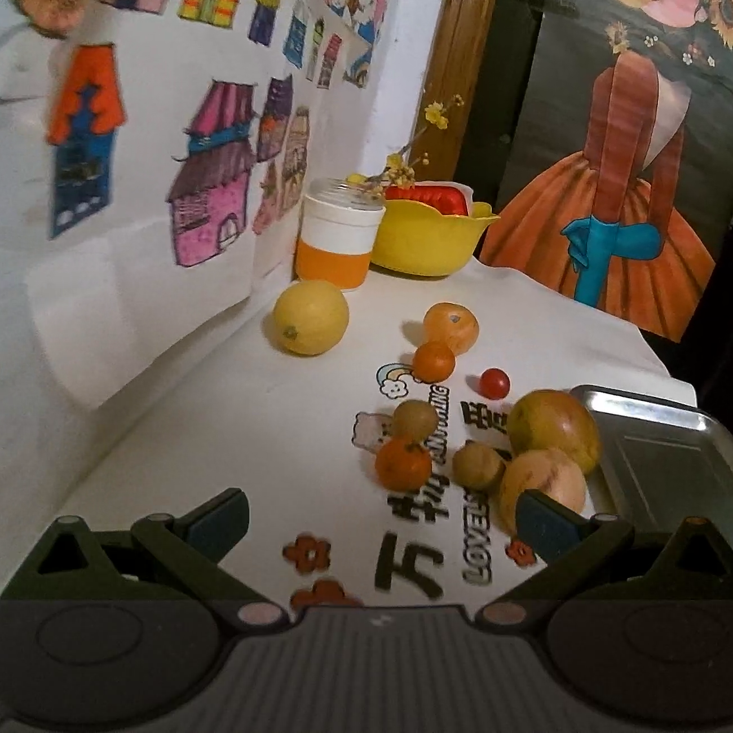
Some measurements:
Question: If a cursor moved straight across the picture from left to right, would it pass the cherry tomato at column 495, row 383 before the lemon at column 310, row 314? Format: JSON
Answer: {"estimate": "no"}

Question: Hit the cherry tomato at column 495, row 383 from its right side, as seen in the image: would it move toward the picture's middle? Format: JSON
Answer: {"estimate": "yes"}

